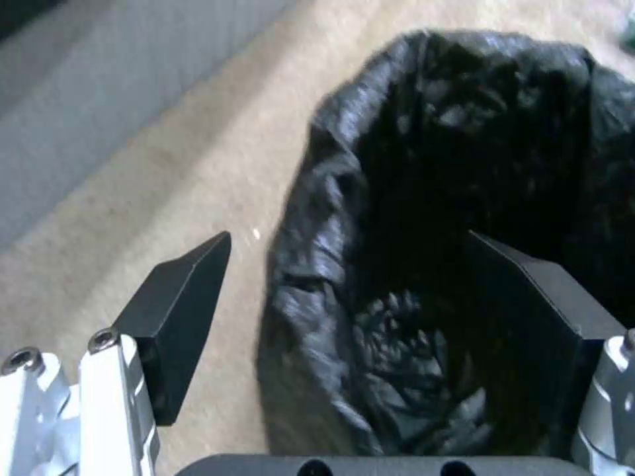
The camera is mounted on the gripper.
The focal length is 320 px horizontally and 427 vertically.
The z-distance from the camera to the point at (244, 199) is 17.7 in.
The z-distance from the camera to the point at (95, 53) is 12.5 in.
The range from the camera to the point at (132, 264) is 15.1 in.
The segment joining the point at (132, 264) and the point at (95, 53) has a length of 6.8 in.
Measured point to point, the point at (174, 187) and the point at (598, 165) are 17.2 in apart.
Checking the point at (16, 40) against the point at (522, 50), the one with less depth is the point at (522, 50).
The image puts the point at (174, 187) at a depth of 17.1 in.
